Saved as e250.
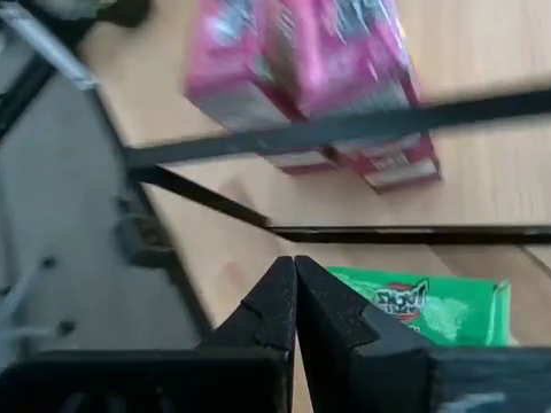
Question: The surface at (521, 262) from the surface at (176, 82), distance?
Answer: 40.2 cm

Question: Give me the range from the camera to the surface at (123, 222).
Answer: 35.7 cm

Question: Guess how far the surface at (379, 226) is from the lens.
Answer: 24.6 cm

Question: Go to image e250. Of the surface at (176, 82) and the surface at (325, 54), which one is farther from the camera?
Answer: the surface at (176, 82)

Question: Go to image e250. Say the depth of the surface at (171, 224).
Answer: 39.7 cm

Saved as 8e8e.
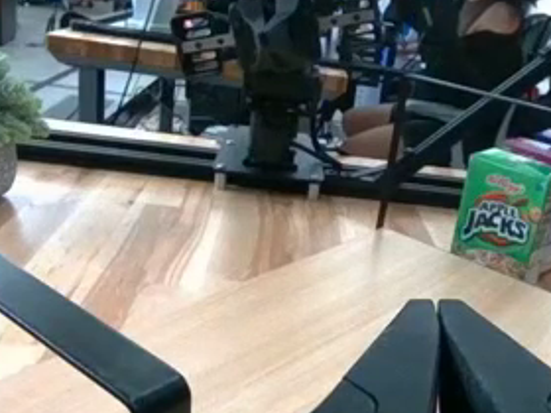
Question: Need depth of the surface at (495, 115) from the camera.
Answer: 74.9 cm

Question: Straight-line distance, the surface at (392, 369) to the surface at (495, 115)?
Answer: 73.2 cm

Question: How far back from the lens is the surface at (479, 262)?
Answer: 54.7 cm

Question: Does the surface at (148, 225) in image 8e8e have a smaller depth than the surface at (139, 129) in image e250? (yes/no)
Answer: no

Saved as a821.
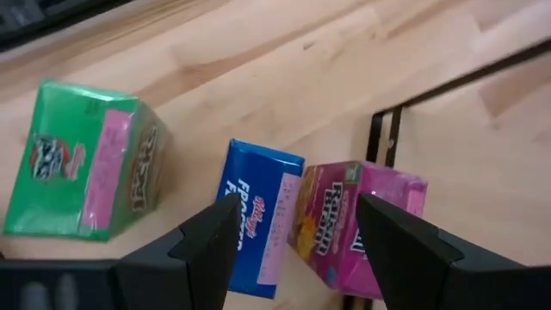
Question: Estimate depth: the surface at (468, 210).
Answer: 25.1 cm

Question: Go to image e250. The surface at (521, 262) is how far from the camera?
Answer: 24.4 cm

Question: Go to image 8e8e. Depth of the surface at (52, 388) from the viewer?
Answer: 32.4 cm

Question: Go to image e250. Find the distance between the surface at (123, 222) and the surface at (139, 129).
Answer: 15.8 cm

